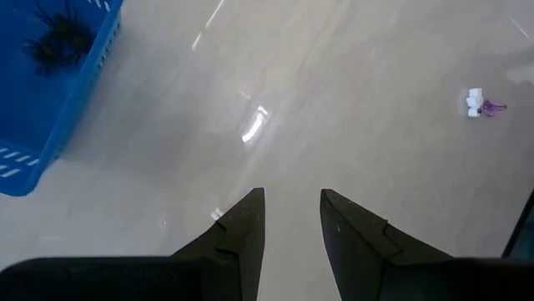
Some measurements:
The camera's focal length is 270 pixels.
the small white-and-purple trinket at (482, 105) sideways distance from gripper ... right by 0.264 meters
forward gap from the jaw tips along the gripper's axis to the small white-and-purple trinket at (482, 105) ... 0.249 meters
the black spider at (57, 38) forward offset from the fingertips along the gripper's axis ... 0.126 meters
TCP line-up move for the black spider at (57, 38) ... left by 0.173 meters / up by 0.068 meters
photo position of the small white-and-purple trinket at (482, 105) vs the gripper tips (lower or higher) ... higher
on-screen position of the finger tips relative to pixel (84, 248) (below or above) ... above
